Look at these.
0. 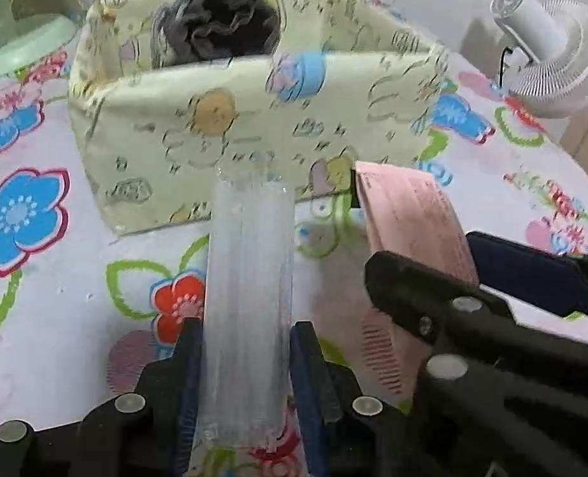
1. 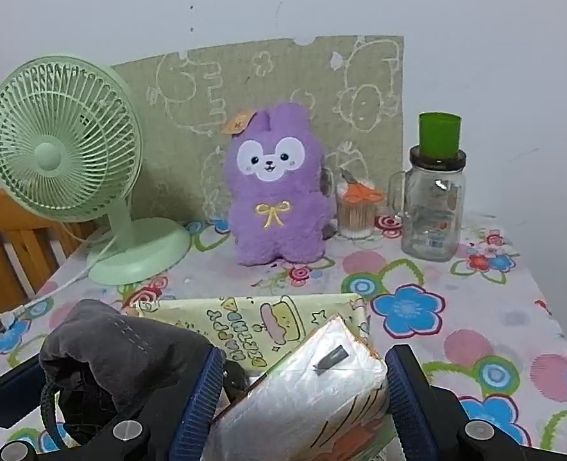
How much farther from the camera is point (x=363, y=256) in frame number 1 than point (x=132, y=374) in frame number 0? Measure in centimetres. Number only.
36.0
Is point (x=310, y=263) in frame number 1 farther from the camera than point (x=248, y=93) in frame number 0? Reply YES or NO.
YES
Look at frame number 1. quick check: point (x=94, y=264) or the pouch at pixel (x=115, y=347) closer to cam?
pouch at pixel (x=115, y=347)
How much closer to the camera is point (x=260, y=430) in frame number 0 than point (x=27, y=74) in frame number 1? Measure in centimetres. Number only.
24.7
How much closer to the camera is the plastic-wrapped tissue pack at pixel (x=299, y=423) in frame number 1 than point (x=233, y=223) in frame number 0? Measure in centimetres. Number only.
4.3
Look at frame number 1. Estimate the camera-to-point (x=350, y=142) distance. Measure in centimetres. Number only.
58.0
